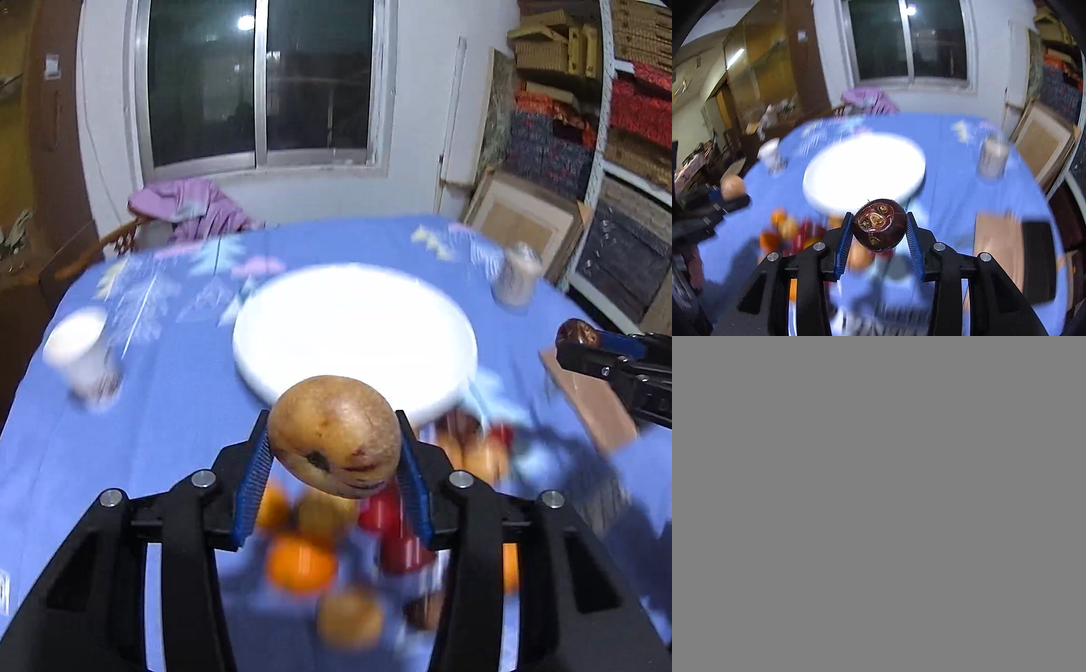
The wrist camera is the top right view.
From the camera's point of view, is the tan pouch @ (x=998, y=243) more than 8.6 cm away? Yep.
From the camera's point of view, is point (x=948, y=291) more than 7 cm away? Nope.
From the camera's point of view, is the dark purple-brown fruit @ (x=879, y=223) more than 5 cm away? Yep.
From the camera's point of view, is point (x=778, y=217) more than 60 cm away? Nope.
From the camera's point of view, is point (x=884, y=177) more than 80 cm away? Nope.
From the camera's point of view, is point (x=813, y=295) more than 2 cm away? Yep.
